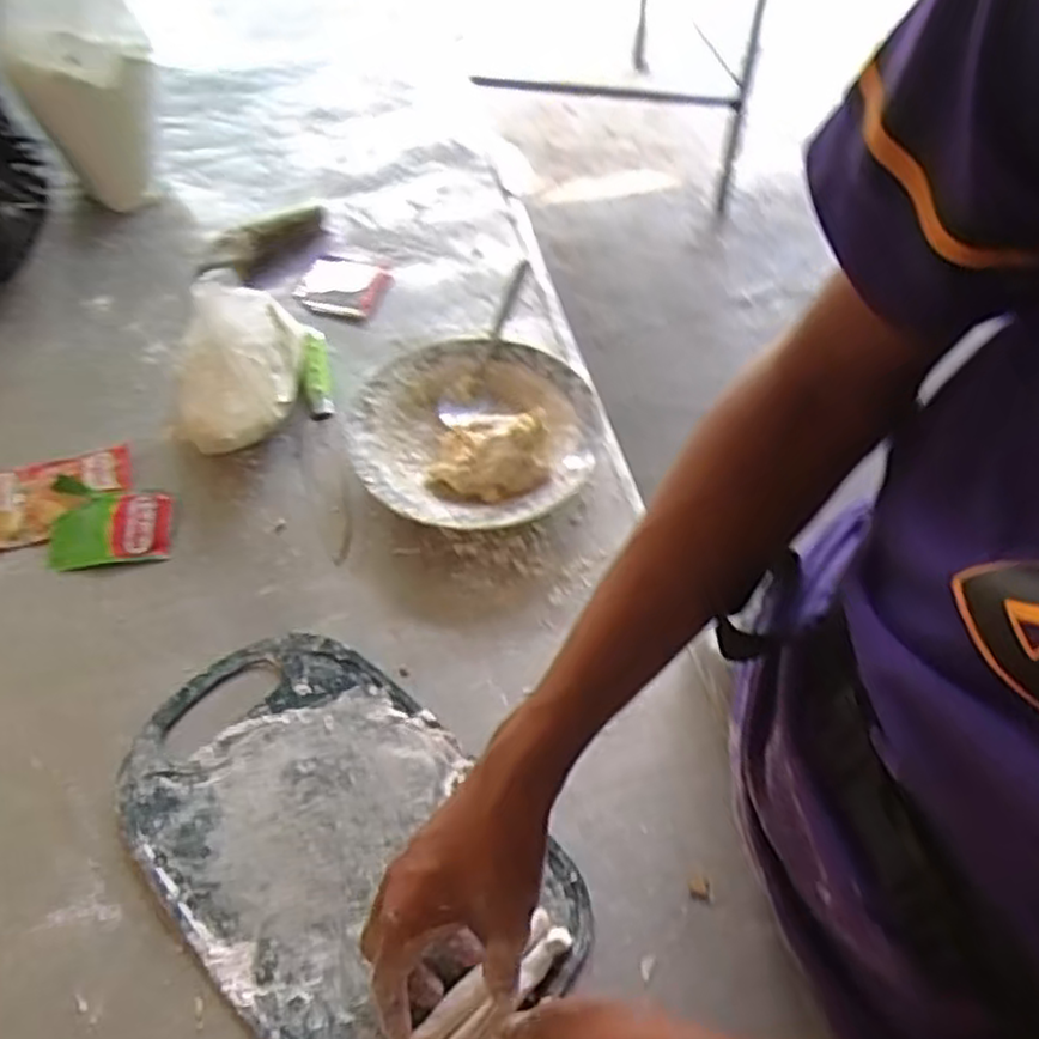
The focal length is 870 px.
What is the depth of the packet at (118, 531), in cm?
66.0
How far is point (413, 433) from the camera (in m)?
0.67
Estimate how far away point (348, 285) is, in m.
0.84
